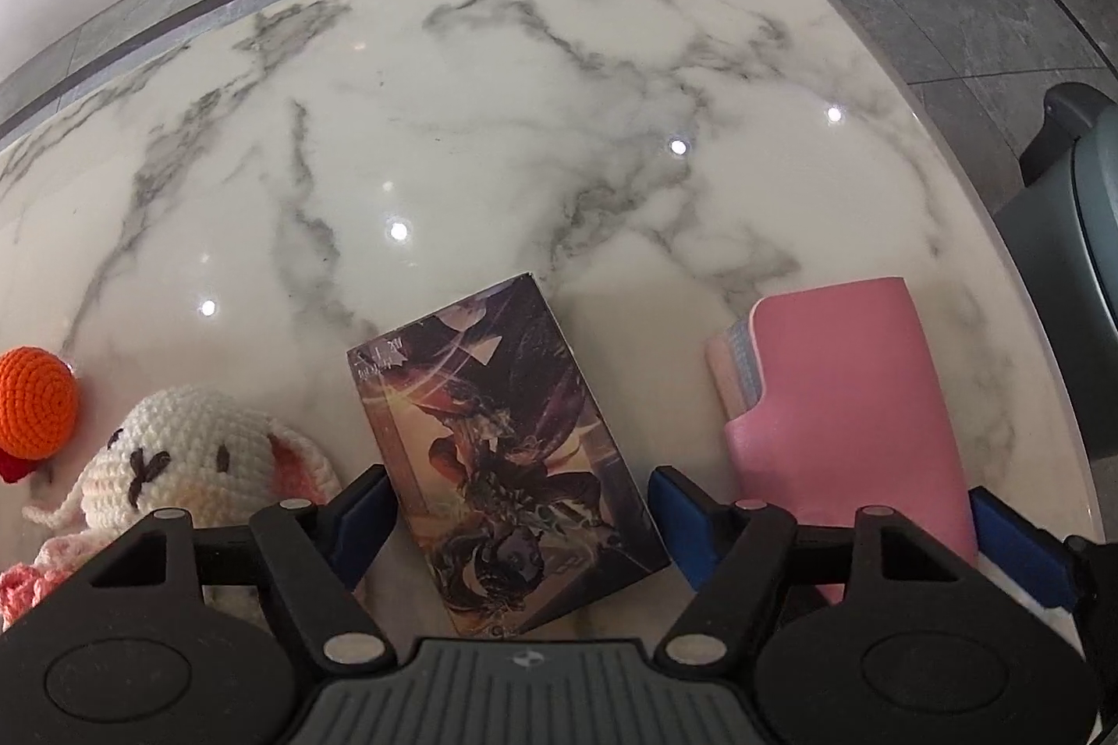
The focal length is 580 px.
max dimension of the dark illustrated box ... 82 mm
the dark illustrated box measured width ... 53 mm
sensor-to-orange crocheted fruit distance ... 146 mm
nearer to lens (the crocheted white bunny / the marble table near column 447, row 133) ... The crocheted white bunny
